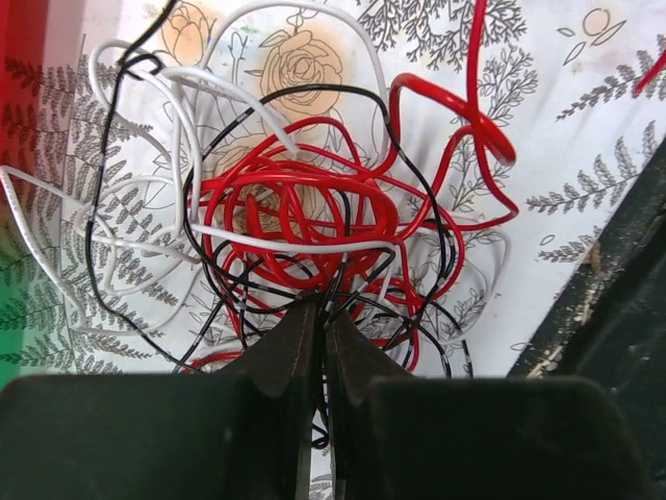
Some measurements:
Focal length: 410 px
depth of point column 460, row 23
[metres] Return JSON.
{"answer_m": 0.123}
Tell me how far it is between point column 475, row 239 and point column 195, row 108. [metres] Return JSON.
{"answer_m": 0.106}
I wonder if point column 633, row 446 is further away from the camera than point column 450, row 371. Return JSON.
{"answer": false}
What's the as-the-crow-flies distance from point column 450, row 371 to point column 592, row 313? [metres] Return JSON.
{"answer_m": 0.062}
What's the camera's distance to point column 592, row 313? [metres] Return JSON.
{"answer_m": 0.161}
